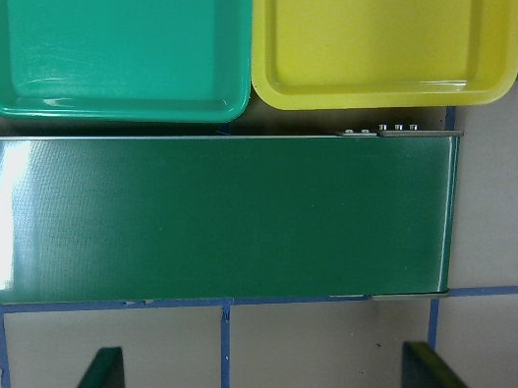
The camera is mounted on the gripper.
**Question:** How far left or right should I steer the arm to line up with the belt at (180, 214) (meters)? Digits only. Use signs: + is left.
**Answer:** 0.054

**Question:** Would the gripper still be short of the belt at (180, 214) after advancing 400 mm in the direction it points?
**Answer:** no

